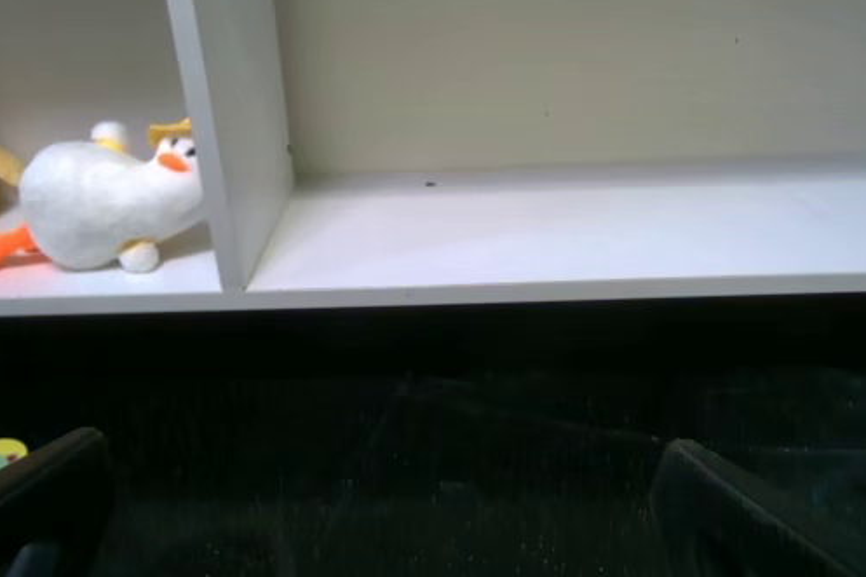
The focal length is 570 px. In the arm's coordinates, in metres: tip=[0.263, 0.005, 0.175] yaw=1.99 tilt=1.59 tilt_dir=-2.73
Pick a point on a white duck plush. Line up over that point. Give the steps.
White duck plush: pixel (110, 203)
Going straight down, the gripper lands: below the picture
Error right in the picture ≈ -0.162 m
Error up in the picture ≈ 0.229 m
Picture right, in the arm's axes = (cos(yaw), sin(yaw)) = (cos(1.99), sin(1.99)) = (-0.407, 0.913)
Picture up, in the arm's axes = (-sin(yaw), cos(yaw)) = (-0.913, -0.407)
Move = error right × picture right + error up × picture up = -0.162 × (-0.407, 0.913) + 0.229 × (-0.913, -0.407) = (-0.143, -0.241) m
New position = tip + move = (0.263, 0.005) + (-0.143, -0.241) = (0.120, -0.236) m
Length of the move = √((-0.143)² + (-0.241)²) = 0.280 m
Lined up before the move (within 0.02 m)? 0.280 ≥ 0.02, so no
